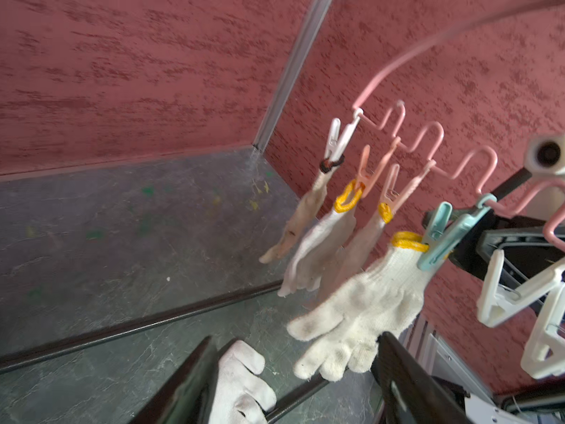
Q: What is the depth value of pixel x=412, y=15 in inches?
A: approximately 20.1 inches
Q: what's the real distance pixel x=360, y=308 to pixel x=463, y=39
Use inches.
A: approximately 22.4 inches
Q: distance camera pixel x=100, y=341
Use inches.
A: approximately 13.8 inches
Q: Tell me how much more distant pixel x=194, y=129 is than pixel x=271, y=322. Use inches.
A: approximately 6.9 inches
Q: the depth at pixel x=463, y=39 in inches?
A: approximately 18.3 inches
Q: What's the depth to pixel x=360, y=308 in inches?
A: approximately 9.0 inches
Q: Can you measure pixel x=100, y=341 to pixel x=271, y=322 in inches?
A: approximately 10.5 inches
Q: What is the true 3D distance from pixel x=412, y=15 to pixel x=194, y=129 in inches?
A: approximately 22.9 inches
